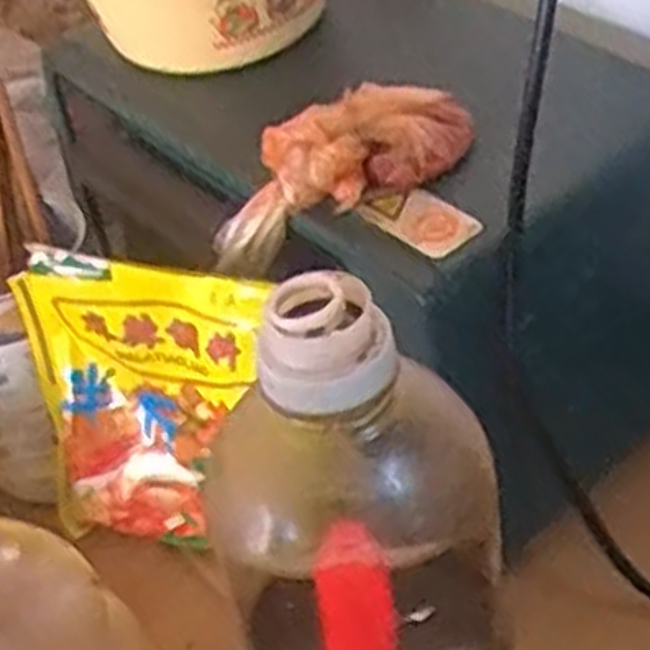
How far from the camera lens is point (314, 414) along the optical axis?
0.293 meters

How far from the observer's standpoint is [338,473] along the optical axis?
30.1cm

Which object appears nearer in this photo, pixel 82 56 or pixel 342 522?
pixel 342 522

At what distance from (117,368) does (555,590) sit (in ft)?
0.819

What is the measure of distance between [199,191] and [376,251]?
0.252 metres

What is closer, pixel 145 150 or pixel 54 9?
pixel 145 150

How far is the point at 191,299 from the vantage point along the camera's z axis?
55.9cm

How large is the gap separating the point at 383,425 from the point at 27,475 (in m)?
0.442

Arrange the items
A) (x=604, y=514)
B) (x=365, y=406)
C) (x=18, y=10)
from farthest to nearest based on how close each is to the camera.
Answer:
(x=18, y=10) → (x=604, y=514) → (x=365, y=406)

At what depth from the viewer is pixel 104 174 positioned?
0.681 metres

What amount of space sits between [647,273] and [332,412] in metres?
0.315

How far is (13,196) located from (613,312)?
1.057ft

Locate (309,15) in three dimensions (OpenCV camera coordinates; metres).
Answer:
(-0.008, -0.164, 0.616)

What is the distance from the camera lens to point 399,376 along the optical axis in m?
0.291

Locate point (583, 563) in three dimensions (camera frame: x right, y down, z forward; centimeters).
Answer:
(13.1, 12.1, 58.9)

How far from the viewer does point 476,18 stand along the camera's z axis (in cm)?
60.7

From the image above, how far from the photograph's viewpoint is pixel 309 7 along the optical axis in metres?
0.610

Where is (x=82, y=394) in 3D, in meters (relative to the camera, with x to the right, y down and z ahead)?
(-0.125, 0.036, 0.616)

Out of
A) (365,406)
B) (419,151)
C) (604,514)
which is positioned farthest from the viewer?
(604,514)

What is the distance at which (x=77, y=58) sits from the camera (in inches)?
25.74

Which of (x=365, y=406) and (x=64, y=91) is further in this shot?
(x=64, y=91)

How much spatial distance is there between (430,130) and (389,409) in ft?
0.808

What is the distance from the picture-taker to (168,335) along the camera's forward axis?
1.909ft
